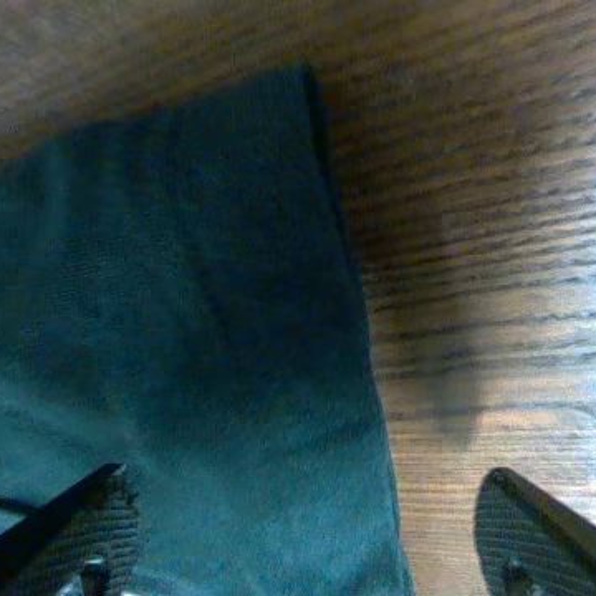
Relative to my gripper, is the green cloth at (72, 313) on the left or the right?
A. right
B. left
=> B
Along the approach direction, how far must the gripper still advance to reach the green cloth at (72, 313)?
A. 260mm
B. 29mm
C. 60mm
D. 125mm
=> B
